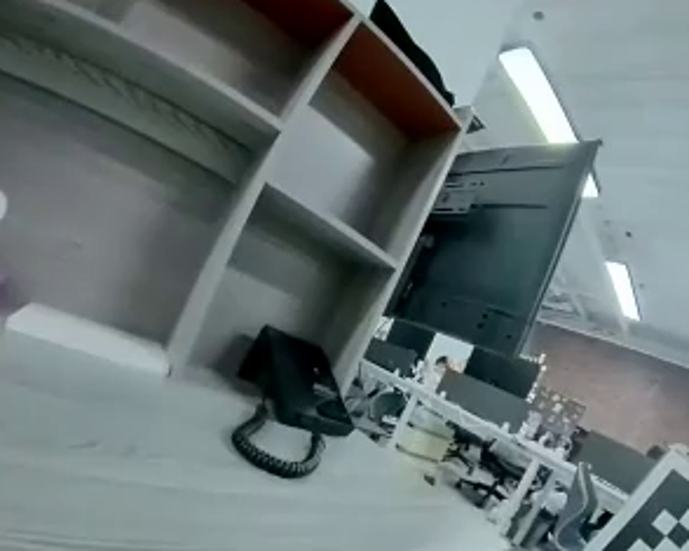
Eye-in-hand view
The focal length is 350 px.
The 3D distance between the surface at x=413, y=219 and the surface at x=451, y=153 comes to 135 mm.
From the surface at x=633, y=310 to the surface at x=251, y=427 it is 4351 mm.
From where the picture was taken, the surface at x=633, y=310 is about 3251 mm away.
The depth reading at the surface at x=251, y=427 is 329 mm.
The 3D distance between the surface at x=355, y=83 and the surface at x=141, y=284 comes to 488 mm.
